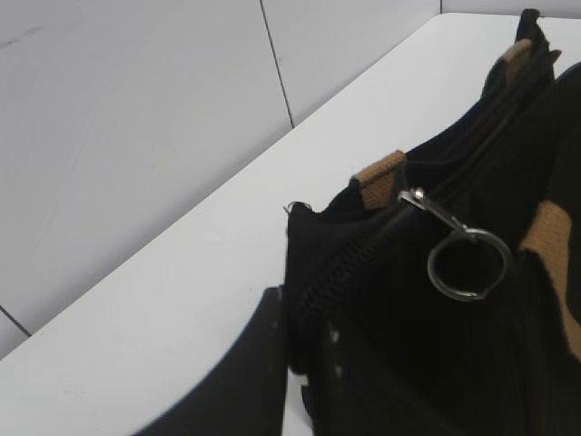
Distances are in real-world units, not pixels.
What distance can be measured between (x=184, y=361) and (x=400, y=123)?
0.383 metres

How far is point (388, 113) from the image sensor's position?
23.62 inches

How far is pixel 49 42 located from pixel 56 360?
277 mm

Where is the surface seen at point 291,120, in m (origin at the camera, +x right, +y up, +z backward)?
(0.002, 0.117, -0.630)

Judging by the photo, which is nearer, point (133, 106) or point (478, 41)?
point (133, 106)

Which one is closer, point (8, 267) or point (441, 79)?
point (8, 267)

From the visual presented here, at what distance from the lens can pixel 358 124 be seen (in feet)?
1.956

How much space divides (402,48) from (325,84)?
18.2 cm

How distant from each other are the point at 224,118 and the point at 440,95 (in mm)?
292

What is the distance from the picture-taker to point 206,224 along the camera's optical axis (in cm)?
50.4

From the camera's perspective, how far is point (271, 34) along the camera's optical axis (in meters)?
0.551

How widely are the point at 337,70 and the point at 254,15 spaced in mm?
180

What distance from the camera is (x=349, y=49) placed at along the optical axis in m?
0.670

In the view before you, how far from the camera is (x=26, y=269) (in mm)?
429

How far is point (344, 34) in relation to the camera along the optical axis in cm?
65.0

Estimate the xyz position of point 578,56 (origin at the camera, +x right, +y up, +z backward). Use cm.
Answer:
(38.0, 19.3, -59.3)

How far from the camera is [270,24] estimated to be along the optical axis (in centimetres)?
54.4

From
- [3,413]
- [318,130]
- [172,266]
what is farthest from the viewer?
[318,130]

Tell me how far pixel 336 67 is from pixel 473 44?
8.78 inches

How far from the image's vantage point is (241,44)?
52.5cm

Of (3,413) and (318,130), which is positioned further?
(318,130)

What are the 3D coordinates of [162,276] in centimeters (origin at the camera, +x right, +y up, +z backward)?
(-13.0, -7.5, -45.5)

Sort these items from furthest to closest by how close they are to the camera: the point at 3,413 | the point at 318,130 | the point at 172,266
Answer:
the point at 318,130 > the point at 172,266 > the point at 3,413
